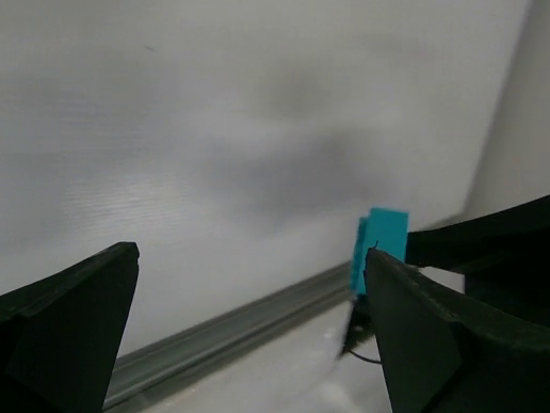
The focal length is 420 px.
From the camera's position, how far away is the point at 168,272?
342 mm

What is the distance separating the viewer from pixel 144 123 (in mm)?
280

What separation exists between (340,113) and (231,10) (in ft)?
0.562

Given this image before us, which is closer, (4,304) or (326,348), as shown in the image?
(4,304)

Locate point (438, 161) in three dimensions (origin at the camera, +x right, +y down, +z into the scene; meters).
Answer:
(0.252, -0.069, 0.648)

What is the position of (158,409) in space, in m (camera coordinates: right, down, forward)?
(-0.109, 0.189, 0.385)

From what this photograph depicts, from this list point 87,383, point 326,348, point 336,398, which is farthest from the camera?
point 336,398

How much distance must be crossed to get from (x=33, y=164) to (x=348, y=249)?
391 millimetres

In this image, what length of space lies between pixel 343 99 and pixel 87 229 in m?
0.273

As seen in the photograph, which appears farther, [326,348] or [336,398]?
[336,398]

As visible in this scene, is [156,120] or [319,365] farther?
[319,365]

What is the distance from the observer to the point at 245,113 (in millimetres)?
339

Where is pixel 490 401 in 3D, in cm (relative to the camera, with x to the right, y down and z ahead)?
(3.4, 3.1, 6.6)

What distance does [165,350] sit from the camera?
0.383 metres

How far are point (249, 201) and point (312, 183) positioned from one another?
0.284 feet

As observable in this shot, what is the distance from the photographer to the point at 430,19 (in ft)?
1.592

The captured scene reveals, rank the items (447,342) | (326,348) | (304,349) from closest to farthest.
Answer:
(447,342)
(304,349)
(326,348)

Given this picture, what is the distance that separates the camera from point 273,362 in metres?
0.503

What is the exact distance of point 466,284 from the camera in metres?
0.275

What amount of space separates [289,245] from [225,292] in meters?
0.088

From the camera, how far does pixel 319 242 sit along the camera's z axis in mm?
489

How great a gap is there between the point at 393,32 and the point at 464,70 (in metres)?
0.211

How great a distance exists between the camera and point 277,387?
535 mm
